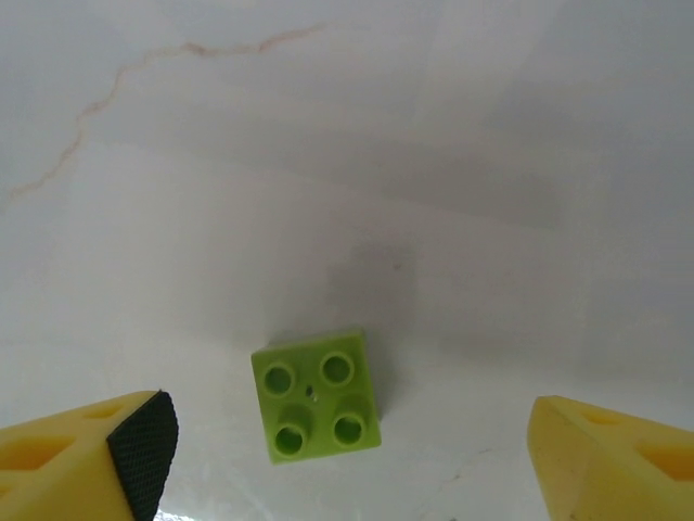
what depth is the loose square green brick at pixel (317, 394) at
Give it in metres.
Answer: It's roughly 0.12 metres from the lens.
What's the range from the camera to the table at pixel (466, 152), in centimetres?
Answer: The camera is 14 centimetres from the table at pixel (466, 152).
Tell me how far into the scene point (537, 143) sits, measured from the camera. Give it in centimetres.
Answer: Depth: 13 centimetres.
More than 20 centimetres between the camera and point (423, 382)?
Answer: no
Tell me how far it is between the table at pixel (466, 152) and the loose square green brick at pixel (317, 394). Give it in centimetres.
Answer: Around 9 centimetres.
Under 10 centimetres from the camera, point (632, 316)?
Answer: no
